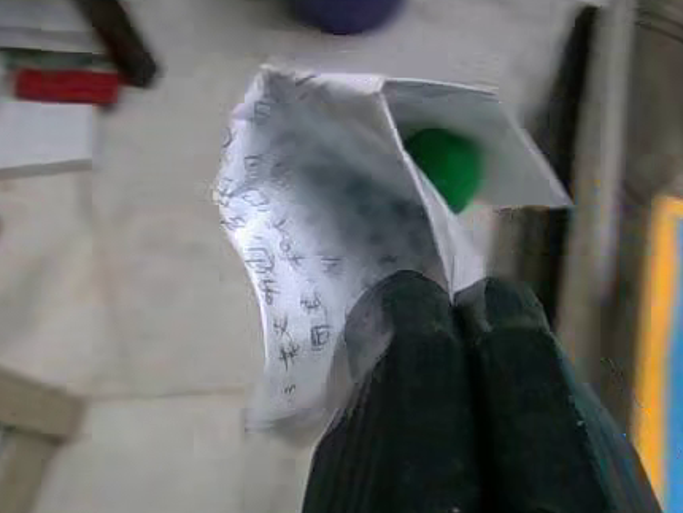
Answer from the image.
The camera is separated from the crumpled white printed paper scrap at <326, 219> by 12.8 cm.
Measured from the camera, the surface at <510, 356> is 6.7 cm away.
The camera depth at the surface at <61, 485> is 74.8 cm.
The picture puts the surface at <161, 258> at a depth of 84.7 cm.
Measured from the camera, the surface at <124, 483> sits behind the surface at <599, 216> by 32.5 cm.
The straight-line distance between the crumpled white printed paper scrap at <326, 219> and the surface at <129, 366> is 73.0 cm.
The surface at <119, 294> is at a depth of 83.4 cm.
